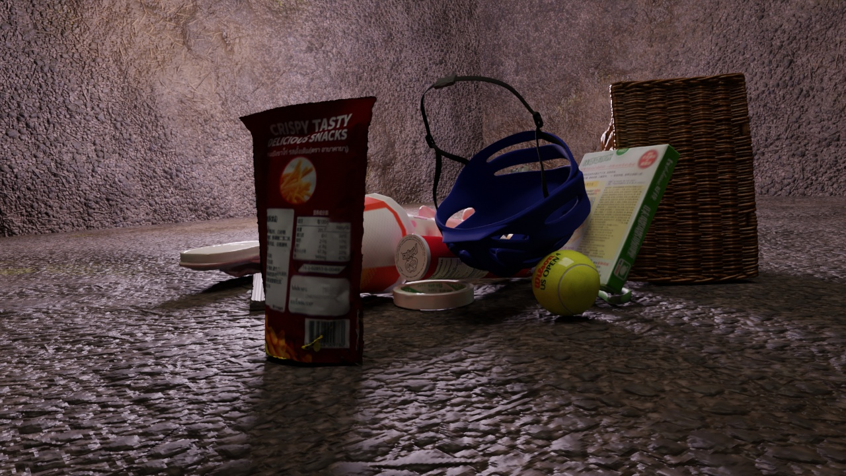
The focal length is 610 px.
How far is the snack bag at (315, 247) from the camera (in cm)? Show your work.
Opposite edges: (306, 103), (335, 365)
Physical size across the view ≈ 21.5 cm
Apparent size = √((335 - 306)² + (365 - 103)²) = 264 px
Depth = focal length × physical size / apparent size = 610 × 21.5 / 264 = 49.7 cm
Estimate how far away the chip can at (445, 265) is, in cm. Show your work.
Opposite edges: (400, 276), (496, 275)
Physical size across the view ≈ 11.7 cm
Apparent size = √((496 - 400)² + (276 - 275)²) = 96 px
Depth = focal length × physical size / apparent size = 610 × 11.7 / 96 = 74.3 cm
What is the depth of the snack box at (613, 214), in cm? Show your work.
Opposite edges: (665, 144), (609, 302)
Physical size across the view ≈ 19.0 cm
Apparent size = √((665 - 609)² + (302 - 144)²) = 168 px
Depth = focal length × physical size / apparent size = 610 × 19.0 / 168 = 69.0 cm
